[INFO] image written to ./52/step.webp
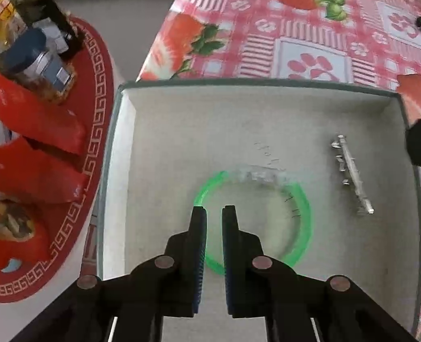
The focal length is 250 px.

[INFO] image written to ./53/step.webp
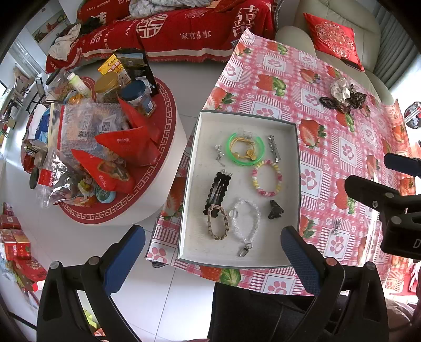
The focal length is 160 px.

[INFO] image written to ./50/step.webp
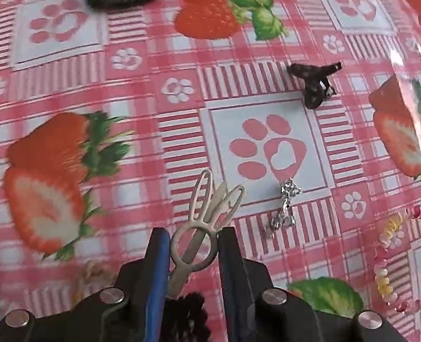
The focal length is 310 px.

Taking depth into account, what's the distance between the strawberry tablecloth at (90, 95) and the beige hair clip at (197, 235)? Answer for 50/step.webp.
around 11.4 centimetres
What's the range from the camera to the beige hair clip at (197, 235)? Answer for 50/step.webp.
around 12.9 centimetres
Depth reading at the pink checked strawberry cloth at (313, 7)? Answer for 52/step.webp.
around 20.8 centimetres
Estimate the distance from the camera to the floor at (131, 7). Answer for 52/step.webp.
around 90.0 centimetres
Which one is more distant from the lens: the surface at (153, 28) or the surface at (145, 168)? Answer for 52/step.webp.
the surface at (153, 28)
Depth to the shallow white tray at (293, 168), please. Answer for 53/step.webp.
around 30.3 centimetres
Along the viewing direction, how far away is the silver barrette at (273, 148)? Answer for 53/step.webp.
around 31.7 centimetres
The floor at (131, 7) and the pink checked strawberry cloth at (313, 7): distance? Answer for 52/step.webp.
around 99.9 centimetres
